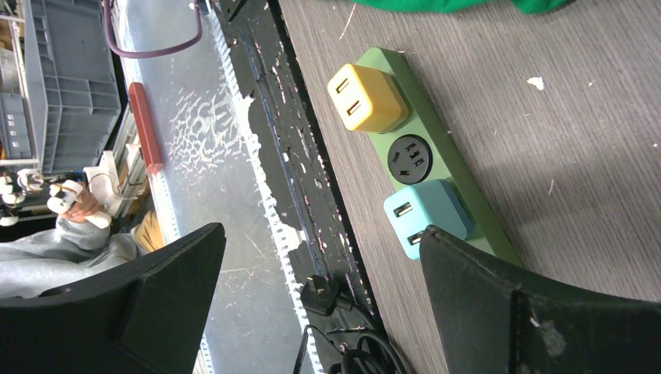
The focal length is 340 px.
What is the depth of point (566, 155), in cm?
19.8
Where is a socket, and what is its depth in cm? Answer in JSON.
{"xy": [409, 152], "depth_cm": 24.1}
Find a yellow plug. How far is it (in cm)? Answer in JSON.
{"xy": [372, 109], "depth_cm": 20.9}
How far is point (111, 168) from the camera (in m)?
0.957
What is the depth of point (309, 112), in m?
0.367
